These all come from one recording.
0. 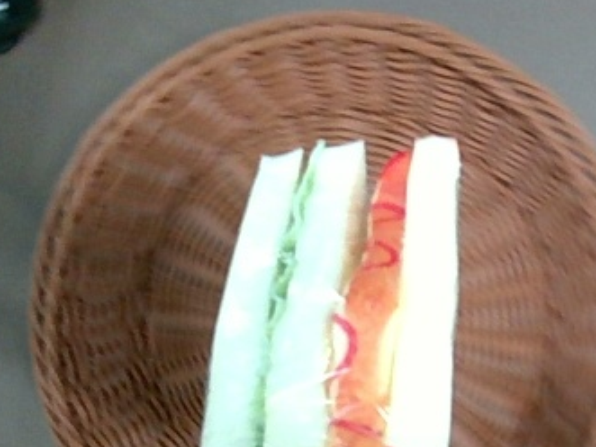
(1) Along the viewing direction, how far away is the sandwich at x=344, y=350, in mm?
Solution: 126
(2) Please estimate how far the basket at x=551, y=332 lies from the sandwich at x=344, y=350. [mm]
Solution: 244
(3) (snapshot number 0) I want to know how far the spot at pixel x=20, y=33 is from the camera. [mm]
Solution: 415
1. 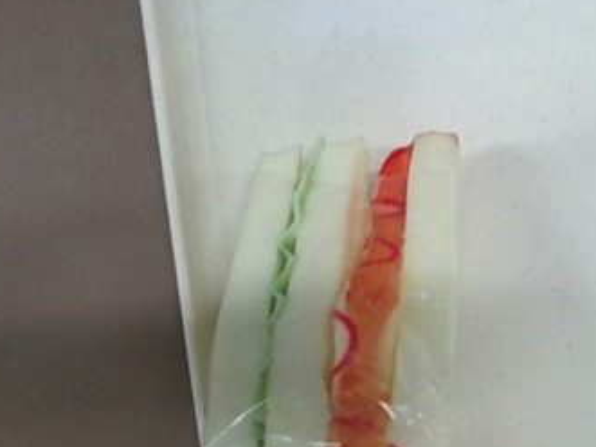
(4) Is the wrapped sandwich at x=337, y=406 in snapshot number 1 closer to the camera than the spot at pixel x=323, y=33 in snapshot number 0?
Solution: Yes
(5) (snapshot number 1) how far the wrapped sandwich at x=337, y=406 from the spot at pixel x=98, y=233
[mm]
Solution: 115
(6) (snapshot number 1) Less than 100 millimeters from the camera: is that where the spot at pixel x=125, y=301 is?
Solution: No
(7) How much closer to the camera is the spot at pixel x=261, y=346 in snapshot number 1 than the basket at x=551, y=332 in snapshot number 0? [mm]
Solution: 200
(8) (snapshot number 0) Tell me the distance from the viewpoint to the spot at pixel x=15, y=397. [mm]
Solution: 417
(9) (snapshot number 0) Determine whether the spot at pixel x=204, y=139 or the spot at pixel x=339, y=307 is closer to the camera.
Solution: spot at pixel x=339, y=307
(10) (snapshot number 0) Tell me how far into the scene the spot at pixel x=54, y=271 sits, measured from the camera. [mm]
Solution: 350
